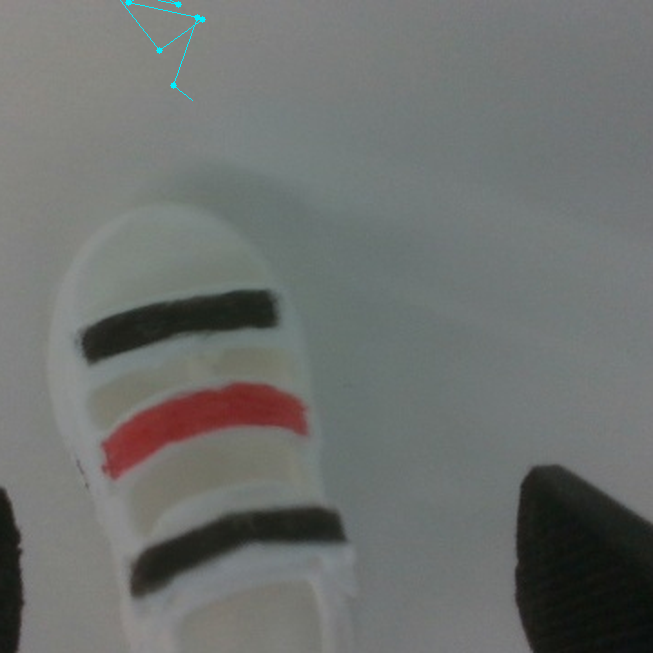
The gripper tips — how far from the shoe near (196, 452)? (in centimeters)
4.1
